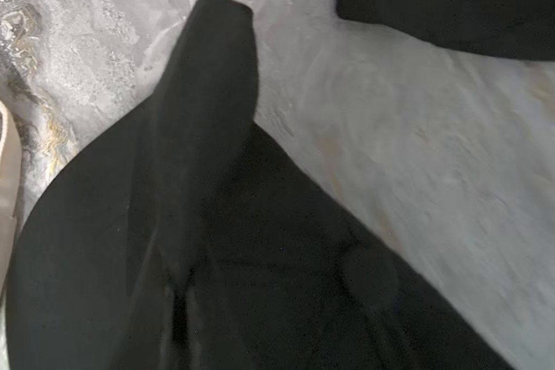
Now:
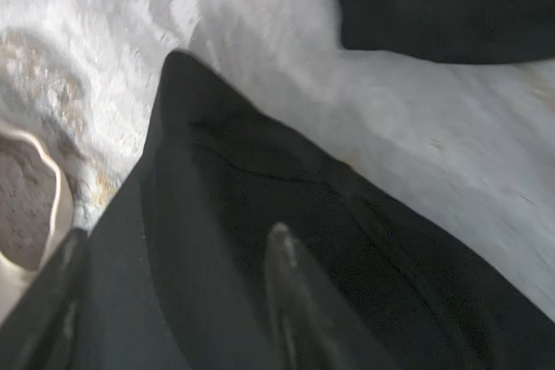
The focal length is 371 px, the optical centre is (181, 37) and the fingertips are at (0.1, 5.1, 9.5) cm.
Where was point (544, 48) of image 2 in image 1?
out of view
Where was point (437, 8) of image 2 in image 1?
out of view
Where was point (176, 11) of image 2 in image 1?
out of view
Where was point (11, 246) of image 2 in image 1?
out of view
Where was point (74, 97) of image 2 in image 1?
[31, 32]
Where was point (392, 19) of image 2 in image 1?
out of view
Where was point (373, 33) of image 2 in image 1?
[374, 4]
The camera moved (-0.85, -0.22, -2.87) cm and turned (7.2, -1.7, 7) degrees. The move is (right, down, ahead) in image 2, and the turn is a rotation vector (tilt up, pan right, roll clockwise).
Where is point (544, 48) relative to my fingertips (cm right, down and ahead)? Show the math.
In image 1: out of view, so can't triangulate
Estimated depth ~ 19.1 cm
Right of the camera = (x - centre x) * depth / focal length = (544 - 181) * 19.1 / 371 = 18.7 cm
Down from the camera = (y - centre y) * depth / focal length = (48 - 37) * 19.1 / 371 = 0.6 cm
Offset = (right, down, depth) - fingertips = (18.7, 0.6, 19.1) - (0.1, 5.1, 9.5) = (18.6, -4.5, 9.6) cm
Between the fingers? no
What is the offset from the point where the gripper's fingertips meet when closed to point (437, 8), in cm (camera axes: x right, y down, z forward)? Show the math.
In image 1: out of view, so can't triangulate
Estimated depth ~ 18.6 cm
Right of the camera = (x - centre x) * depth / focal length = (437 - 181) * 18.6 / 371 = 12.8 cm
Down from the camera = (y - centre y) * depth / focal length = (8 - 37) * 18.6 / 371 = -1.5 cm
Offset = (right, down, depth) - fingertips = (12.8, -1.5, 18.6) - (0.1, 5.1, 9.5) = (12.7, -6.6, 9.1) cm
Between the fingers? no
